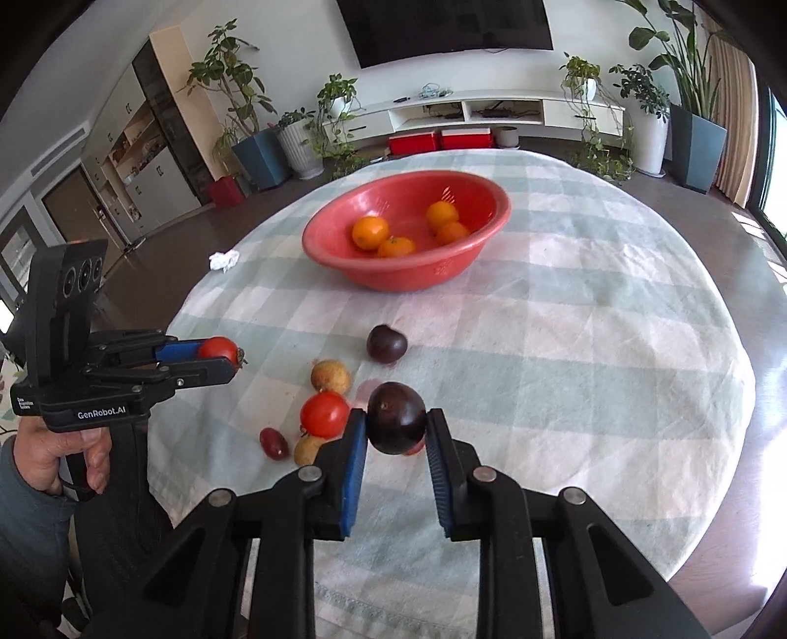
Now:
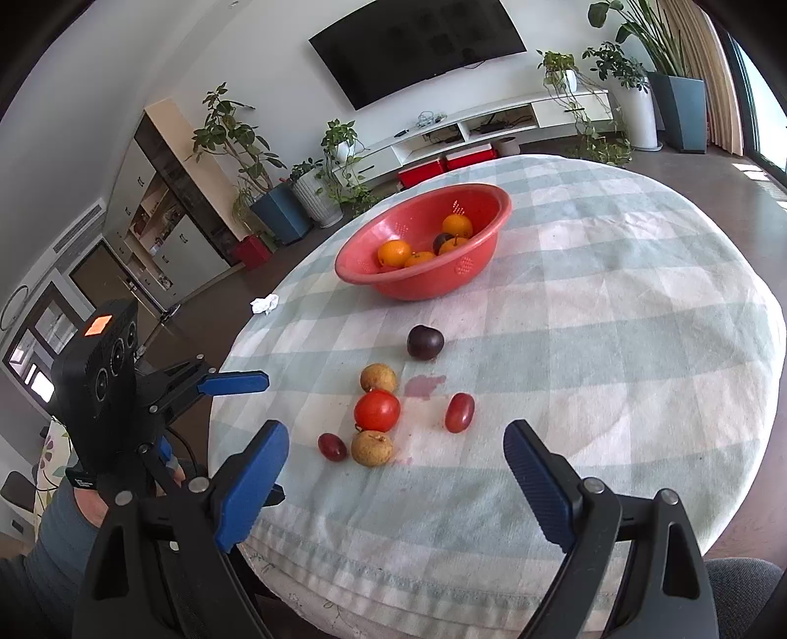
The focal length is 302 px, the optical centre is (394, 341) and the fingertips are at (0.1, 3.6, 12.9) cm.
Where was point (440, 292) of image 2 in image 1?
[412, 288]
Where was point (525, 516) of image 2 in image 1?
[467, 554]
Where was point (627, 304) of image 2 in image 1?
[610, 347]
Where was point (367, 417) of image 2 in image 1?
[314, 421]
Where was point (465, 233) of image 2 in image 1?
[450, 226]
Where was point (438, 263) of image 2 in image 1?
[415, 262]
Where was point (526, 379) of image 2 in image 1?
[489, 408]
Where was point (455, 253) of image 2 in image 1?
[437, 254]
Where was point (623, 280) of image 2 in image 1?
[611, 319]
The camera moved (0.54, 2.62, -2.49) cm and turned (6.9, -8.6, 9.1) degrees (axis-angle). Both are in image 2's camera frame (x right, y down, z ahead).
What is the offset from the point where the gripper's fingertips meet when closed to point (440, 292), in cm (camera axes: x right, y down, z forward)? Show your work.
In image 1: (412, 288)
Lens distortion: small
Corrected for the turn = (412, 288) rotated by (-6.9, 8.6, -9.1) degrees = (452, 318)
Disparity in y = 318 − 292 = 26 px
Pixels from centre = 318 − 341 = -23 px
Depth = (focal length × move down − pixels from centre × move ahead) / disparity = (302 × 2.62 − (-23) × (-2.49)) / 26 = (791.24 − 57.27) / 26 = 733.97 / 26 = 28.2 cm
Right of the camera ≈ 4.4 cm
Down from the camera ≈ -4.7 cm
Offset = (right, down, depth) − fingertips = (4.4, -4.7, 28.2) − (0.1, 3.6, 12.9) = (4.3, -8.3, 15.3) cm
Would the fingertips close on that exact spot? no
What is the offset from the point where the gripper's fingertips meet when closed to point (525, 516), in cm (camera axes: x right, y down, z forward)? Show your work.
In image 1: (467, 554)
Lens distortion: too large to triangulate
Depth ≈ 13.1 cm
Right of the camera ≈ 7.0 cm
Down from the camera ≈ 9.4 cm
Offset = (right, down, depth) − fingertips = (7.0, 9.4, 13.1) − (0.1, 3.6, 12.9) = (6.9, 5.8, 0.2) cm
Would the fingertips close on that exact spot? no
